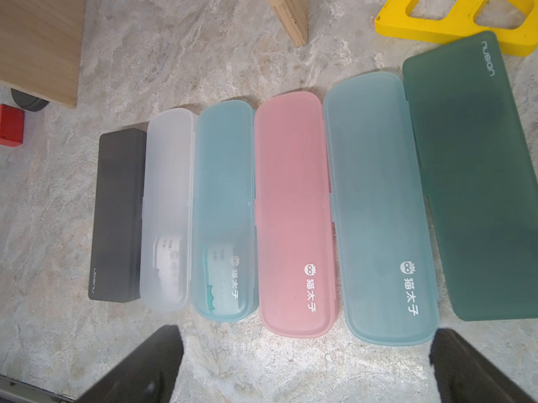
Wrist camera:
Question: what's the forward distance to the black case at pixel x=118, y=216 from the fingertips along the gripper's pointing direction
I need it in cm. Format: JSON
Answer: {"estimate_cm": 21}

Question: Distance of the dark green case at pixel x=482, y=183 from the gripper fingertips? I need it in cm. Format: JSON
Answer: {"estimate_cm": 18}

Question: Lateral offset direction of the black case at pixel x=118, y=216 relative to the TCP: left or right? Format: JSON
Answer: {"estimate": "left"}

